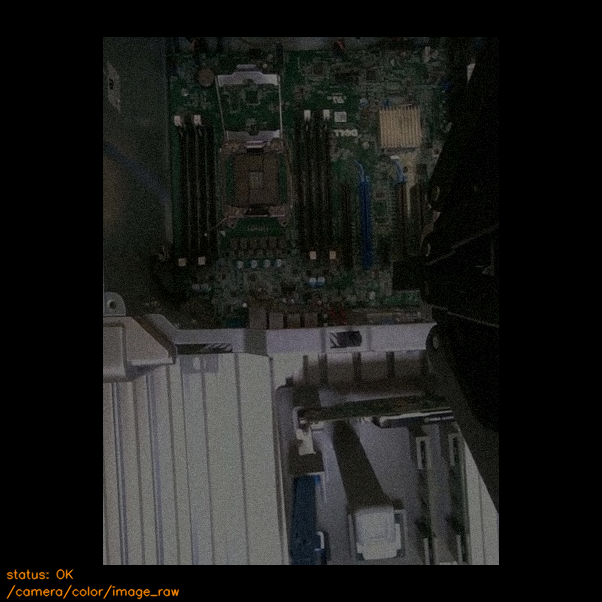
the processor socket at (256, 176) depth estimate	35.0 cm
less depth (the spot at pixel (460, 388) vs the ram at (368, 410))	the spot at pixel (460, 388)
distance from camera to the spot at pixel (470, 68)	33.6 cm
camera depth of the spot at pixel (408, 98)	35.4 cm
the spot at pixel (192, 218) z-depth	34.8 cm
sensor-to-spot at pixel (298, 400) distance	35.5 cm
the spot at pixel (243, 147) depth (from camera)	34.7 cm
